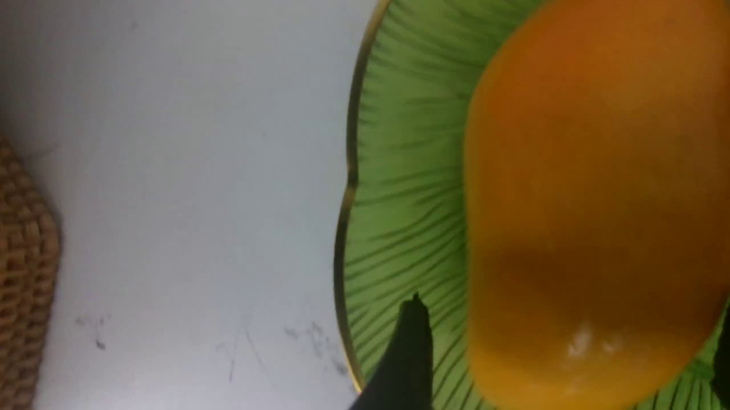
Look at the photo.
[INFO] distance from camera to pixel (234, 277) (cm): 19.4
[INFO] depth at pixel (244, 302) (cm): 19.4
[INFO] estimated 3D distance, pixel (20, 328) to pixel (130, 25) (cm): 12.2
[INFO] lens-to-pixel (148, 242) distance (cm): 19.9
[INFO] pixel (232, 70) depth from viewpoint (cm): 19.5
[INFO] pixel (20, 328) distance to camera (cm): 19.3
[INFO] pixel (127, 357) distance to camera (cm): 20.2
